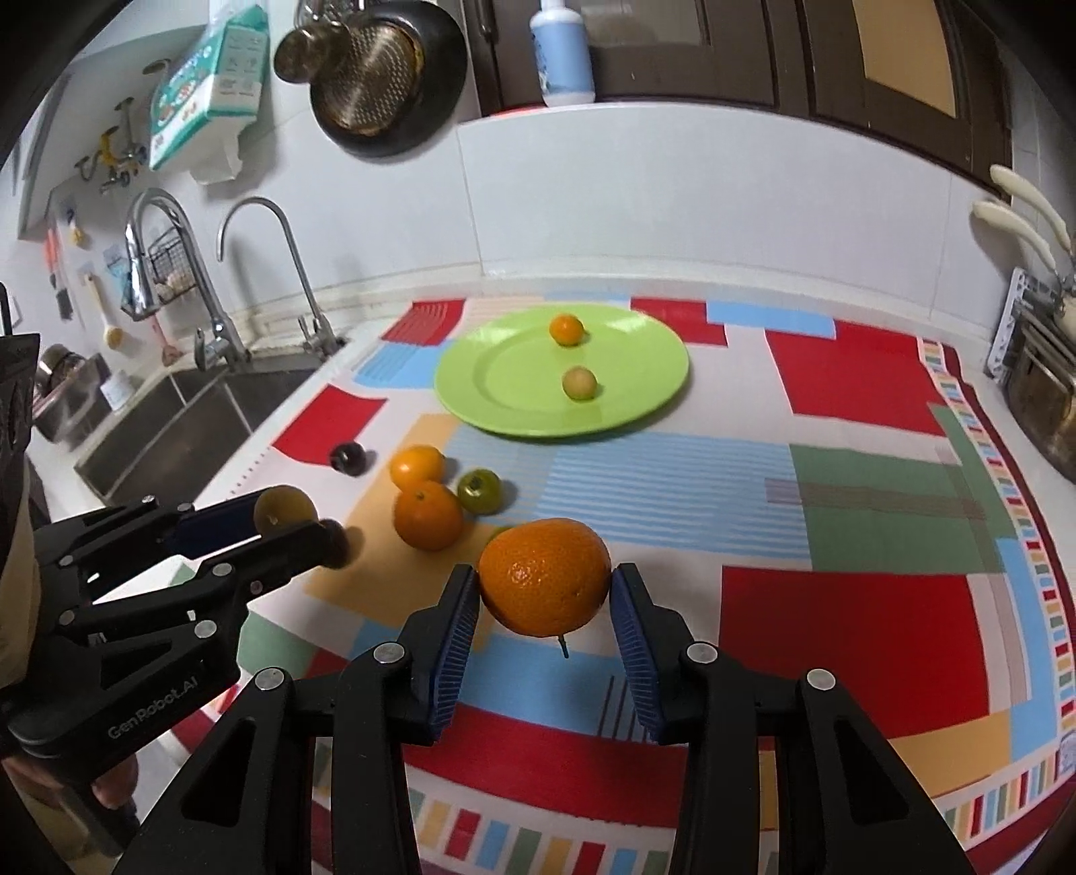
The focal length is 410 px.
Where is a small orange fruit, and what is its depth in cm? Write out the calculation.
Pixel: (428, 515)
Endpoints: (416, 485), (439, 550)
Apparent size = √((439 - 416)² + (550 - 485)²) = 69 px
Physical size ≈ 3.8 cm
Distance = focal length × physical size / apparent size = 410 × 3.8 / 69 = 22.6 cm
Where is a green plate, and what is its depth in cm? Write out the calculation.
Pixel: (498, 377)
Endpoints: (434, 384), (688, 356)
Apparent size = √((688 - 434)² + (384 - 356)²) = 256 px
Physical size ≈ 21.4 cm
Distance = focal length × physical size / apparent size = 410 × 21.4 / 256 = 34.3 cm
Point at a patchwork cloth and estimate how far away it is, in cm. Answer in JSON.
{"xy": [827, 503], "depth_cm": 21.9}
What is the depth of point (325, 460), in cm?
31.2
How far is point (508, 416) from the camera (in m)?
0.299
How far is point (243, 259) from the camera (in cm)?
53.6
